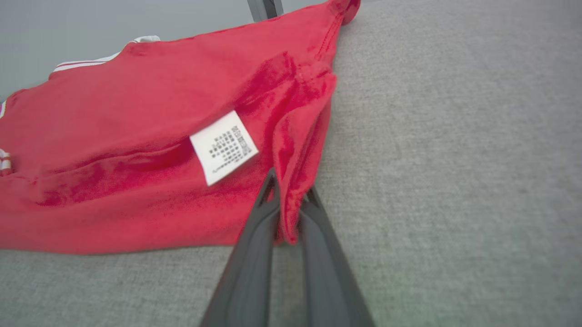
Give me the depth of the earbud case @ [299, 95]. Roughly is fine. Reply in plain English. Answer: There isn't an earbud case in this view.
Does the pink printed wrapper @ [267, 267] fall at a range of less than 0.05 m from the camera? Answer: I don't see any pink printed wrapper in this image.
Locate the garment and estimate the distance from the camera (m). Answer: [291, 182], 0.09 m
